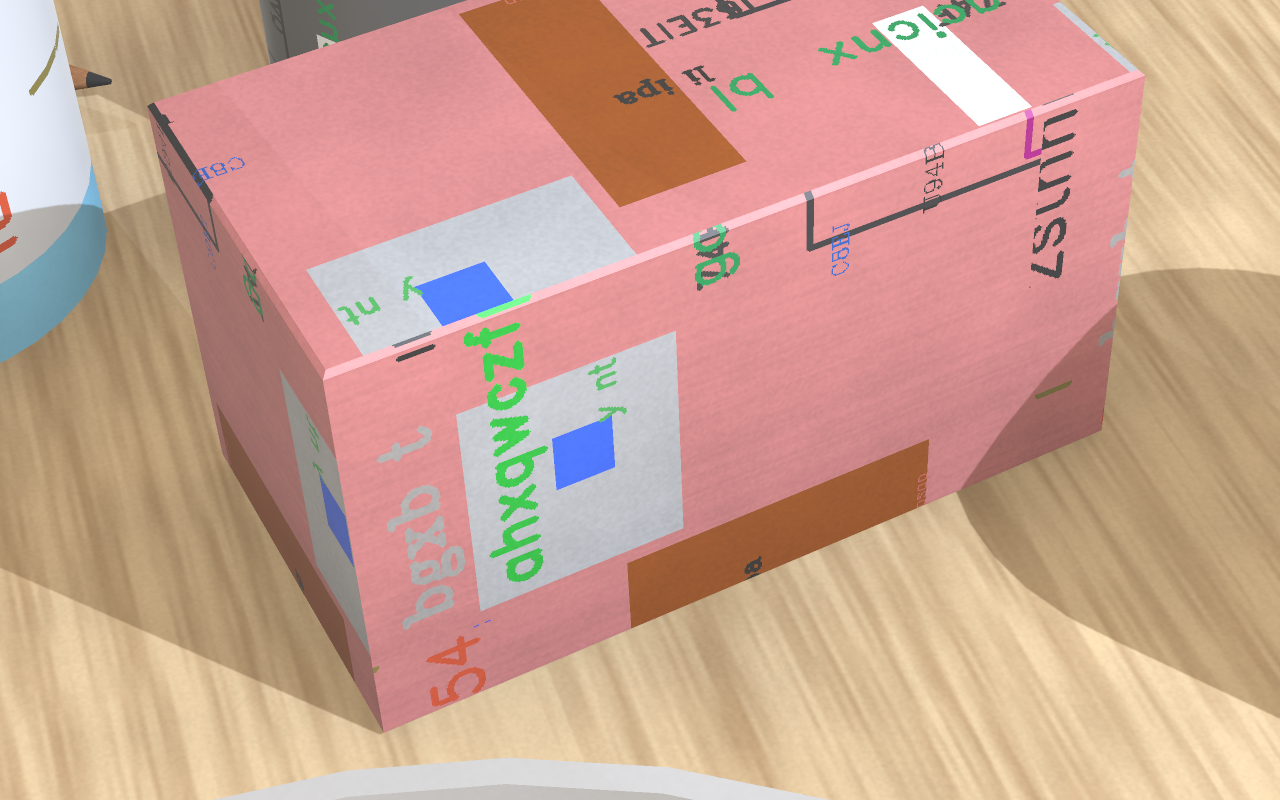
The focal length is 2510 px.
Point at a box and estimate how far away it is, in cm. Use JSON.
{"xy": [638, 299], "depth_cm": 32.3}
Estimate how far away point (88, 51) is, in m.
0.475
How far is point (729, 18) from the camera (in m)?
0.355
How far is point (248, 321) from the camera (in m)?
0.336
